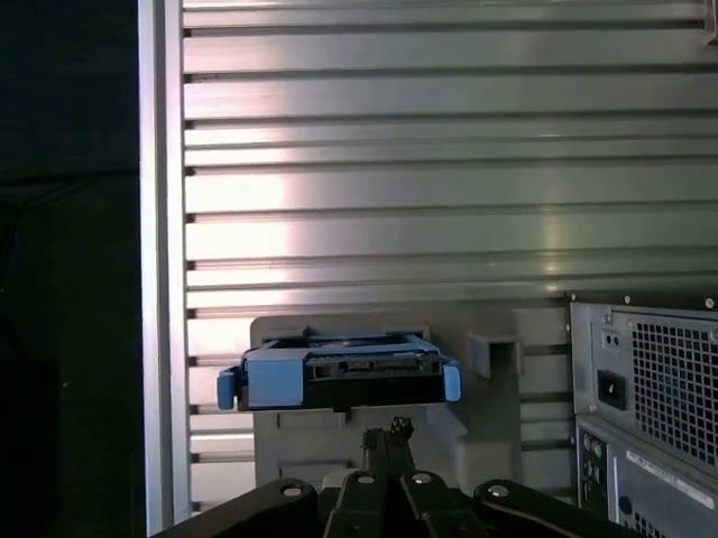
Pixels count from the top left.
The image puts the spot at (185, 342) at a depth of 37 cm.
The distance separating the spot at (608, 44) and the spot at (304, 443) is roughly 42 cm.
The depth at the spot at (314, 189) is 37 cm.
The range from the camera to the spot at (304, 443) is 36 cm.
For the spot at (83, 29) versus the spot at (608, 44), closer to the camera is the spot at (608, 44).
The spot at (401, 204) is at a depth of 37 cm.
